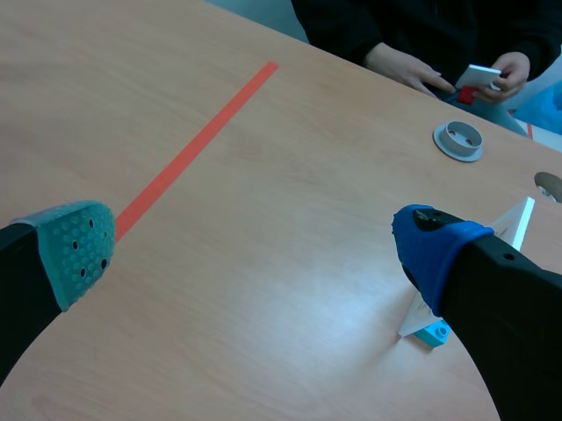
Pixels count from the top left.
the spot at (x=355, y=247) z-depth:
402 millimetres.
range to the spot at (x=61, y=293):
93 millimetres.
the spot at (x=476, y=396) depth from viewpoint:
328 millimetres.
